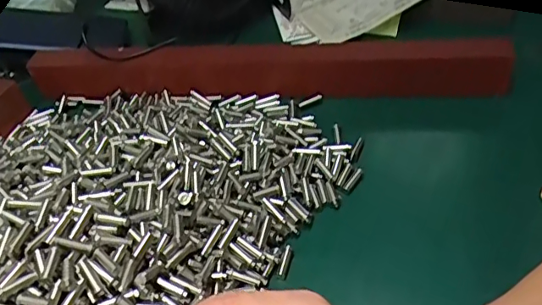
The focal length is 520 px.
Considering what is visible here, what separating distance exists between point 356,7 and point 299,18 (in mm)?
56

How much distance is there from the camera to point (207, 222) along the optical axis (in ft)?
1.020

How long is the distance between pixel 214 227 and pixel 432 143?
20.9 centimetres

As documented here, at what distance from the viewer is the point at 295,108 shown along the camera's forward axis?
0.413m

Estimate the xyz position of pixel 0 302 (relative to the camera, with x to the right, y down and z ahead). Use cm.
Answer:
(-13.2, 7.3, 25.1)

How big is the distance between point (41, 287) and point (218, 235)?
0.322ft

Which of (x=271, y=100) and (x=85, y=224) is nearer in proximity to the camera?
(x=85, y=224)

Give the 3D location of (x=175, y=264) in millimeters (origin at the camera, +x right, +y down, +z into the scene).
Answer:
(-53, 62, 285)

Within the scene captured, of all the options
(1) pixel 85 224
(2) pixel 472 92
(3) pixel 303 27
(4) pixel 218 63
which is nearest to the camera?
(1) pixel 85 224

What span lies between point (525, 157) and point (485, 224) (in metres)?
0.131

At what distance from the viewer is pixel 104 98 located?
441 millimetres

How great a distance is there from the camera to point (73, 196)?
1.012 feet

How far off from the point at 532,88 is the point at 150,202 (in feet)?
1.046

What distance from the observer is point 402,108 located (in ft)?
1.355

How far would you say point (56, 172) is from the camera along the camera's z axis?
0.327 meters

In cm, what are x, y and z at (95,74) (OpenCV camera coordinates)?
(-15.4, -6.8, 45.1)

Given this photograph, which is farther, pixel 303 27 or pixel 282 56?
pixel 303 27

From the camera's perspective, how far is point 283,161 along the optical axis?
35.3cm

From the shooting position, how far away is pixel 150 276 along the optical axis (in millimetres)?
280

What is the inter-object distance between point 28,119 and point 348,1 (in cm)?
31.6

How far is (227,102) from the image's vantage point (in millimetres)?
425

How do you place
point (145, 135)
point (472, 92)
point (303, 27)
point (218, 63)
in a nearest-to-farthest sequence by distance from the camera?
point (145, 135)
point (472, 92)
point (218, 63)
point (303, 27)

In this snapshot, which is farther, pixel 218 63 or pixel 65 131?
pixel 218 63
